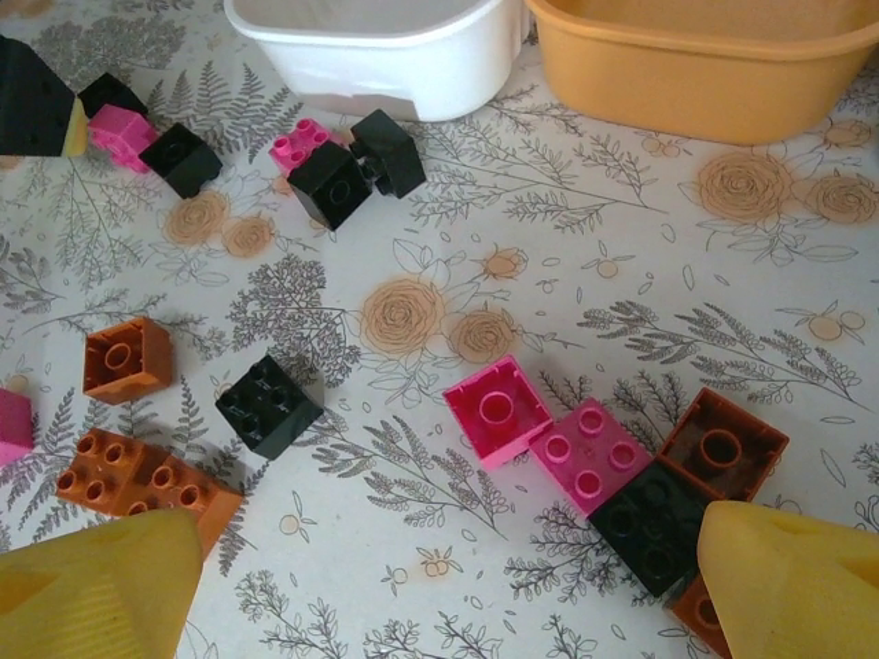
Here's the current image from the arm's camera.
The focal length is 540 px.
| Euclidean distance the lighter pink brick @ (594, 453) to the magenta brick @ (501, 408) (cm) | 3.7 |
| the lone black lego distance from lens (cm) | 22.7 |
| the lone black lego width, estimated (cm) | 3.1 |
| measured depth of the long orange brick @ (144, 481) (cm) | 23.2 |
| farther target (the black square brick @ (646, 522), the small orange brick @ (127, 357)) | small orange brick |
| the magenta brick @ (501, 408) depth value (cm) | 20.6 |
